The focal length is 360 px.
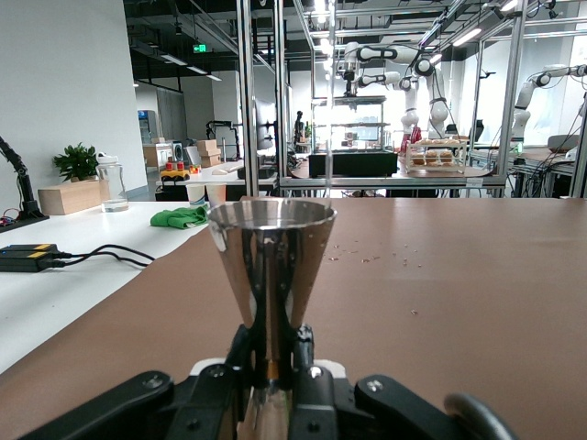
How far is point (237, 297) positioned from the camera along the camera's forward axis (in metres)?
0.14

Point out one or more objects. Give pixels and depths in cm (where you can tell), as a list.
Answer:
- jigger (271, 266): 12.0 cm
- stream (328, 110)

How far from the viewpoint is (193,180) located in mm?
2054

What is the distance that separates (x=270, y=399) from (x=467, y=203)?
122.1 centimetres

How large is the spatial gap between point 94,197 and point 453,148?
1.86m

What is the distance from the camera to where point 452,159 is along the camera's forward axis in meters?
2.05

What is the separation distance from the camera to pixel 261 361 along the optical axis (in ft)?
0.46

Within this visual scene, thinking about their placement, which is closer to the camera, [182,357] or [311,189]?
[182,357]

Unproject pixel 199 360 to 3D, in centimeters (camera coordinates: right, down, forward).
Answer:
(-11.0, 15.6, 40.2)

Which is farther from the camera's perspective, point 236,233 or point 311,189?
point 311,189

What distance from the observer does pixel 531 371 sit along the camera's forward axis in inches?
14.46

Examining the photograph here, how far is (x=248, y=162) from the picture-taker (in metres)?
1.42

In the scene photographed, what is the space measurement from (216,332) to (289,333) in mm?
352

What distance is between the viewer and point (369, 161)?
194.0cm

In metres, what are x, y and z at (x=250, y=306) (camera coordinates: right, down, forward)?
(-0.017, 0.030, 0.131)

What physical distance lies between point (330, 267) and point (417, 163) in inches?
66.69

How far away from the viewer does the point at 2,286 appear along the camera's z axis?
2.113 feet

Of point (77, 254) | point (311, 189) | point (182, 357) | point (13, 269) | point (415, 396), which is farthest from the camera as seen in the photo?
point (311, 189)
